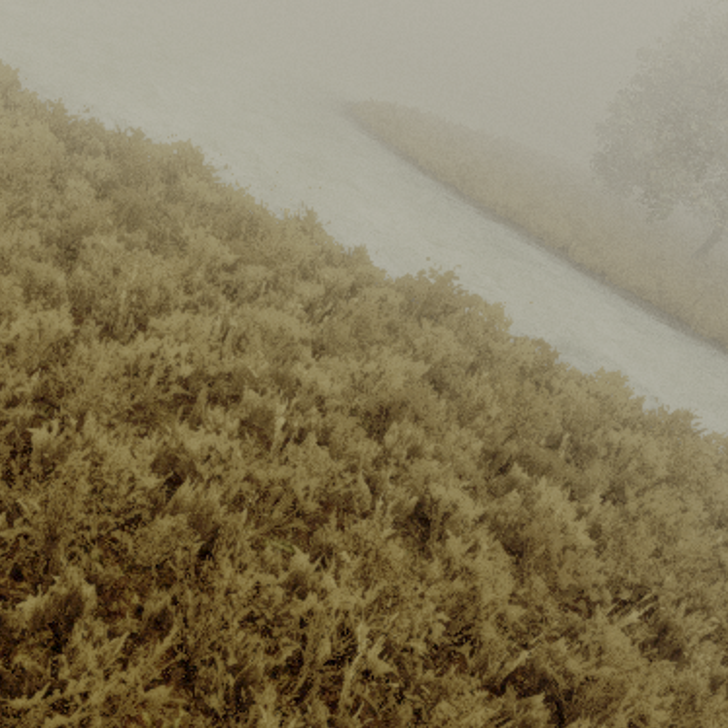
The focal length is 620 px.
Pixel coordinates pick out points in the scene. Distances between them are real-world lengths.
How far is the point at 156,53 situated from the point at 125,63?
338 centimetres

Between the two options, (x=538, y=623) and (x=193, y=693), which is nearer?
(x=193, y=693)

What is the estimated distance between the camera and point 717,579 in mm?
6791

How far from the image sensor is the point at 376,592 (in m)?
3.78

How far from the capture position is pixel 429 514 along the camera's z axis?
5280mm

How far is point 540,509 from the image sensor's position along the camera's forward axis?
18.1ft

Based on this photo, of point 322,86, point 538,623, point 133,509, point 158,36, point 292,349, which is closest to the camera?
point 133,509

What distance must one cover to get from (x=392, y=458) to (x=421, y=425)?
0.63 m

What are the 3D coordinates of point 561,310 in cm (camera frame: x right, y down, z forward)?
(402, -121, 1341)

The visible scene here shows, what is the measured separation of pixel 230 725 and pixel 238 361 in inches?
108

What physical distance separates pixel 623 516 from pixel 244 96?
1657cm

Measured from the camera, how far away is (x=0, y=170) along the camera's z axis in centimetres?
610

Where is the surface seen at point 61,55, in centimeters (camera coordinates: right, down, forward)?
(-725, -737, 1331)

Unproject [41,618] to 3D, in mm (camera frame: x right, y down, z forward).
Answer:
(-1611, 1239, 3155)

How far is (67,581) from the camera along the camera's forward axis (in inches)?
126

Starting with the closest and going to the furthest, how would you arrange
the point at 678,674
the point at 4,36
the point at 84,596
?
the point at 84,596 < the point at 678,674 < the point at 4,36

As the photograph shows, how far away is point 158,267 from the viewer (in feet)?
17.6

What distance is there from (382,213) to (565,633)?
33.8ft

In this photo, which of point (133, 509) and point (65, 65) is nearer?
point (133, 509)

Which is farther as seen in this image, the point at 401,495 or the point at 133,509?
the point at 401,495

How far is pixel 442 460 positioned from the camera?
18.7 feet

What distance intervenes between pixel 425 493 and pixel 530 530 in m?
0.86

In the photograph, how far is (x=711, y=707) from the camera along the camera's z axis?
14.4ft
